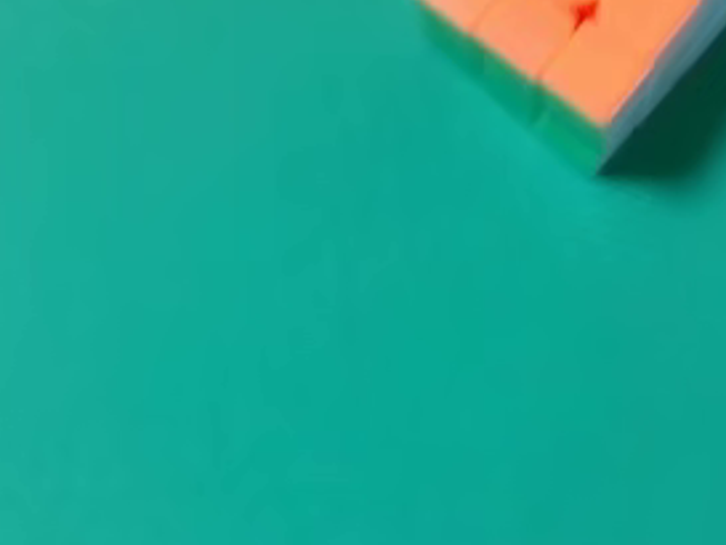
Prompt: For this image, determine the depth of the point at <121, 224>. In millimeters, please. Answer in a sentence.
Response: Along the camera's viewing axis, the point at <121, 224> is 435 millimeters out.

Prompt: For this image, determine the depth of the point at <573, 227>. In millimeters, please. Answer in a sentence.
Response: Along the camera's viewing axis, the point at <573, 227> is 419 millimeters out.

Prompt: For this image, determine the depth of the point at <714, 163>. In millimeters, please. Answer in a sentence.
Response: Along the camera's viewing axis, the point at <714, 163> is 416 millimeters out.

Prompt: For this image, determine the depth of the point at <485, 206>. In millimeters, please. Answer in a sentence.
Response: Along the camera's viewing axis, the point at <485, 206> is 423 millimeters out.

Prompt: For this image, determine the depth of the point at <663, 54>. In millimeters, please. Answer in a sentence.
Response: Along the camera's viewing axis, the point at <663, 54> is 370 millimeters out.

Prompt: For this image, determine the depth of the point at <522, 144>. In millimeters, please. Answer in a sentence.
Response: Along the camera's viewing axis, the point at <522, 144> is 424 millimeters out.

